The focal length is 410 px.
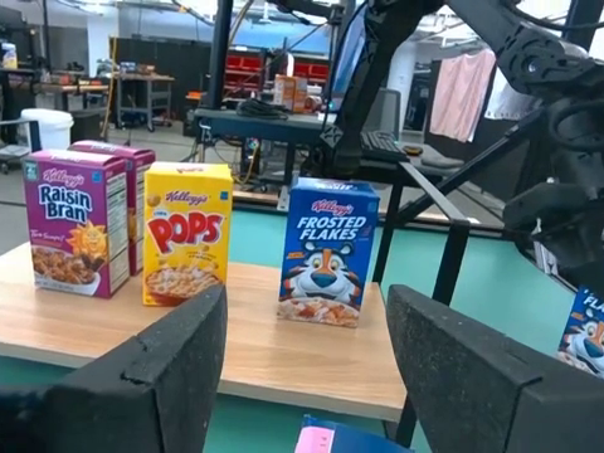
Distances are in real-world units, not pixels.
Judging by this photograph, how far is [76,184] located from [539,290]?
0.583m

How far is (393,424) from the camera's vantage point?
285mm

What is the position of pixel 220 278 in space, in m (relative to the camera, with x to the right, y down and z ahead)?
(-0.071, 0.046, 0.351)

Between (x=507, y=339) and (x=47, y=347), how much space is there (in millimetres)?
313

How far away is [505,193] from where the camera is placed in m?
0.729

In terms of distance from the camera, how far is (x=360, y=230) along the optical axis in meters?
0.333

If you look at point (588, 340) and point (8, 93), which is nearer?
point (588, 340)

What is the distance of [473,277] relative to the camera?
1.920ft

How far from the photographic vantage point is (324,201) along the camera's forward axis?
1.064ft

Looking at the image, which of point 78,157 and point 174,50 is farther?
point 174,50

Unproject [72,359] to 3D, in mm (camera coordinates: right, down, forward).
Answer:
(-168, 97, 283)

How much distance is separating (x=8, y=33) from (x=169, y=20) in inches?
49.59

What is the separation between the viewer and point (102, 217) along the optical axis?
1.085 ft

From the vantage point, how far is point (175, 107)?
361.0cm

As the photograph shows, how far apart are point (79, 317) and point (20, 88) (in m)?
3.645

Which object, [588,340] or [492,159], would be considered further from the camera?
[492,159]

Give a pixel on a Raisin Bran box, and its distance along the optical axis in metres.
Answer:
(72,225), 0.334 metres

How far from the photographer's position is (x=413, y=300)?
95 millimetres
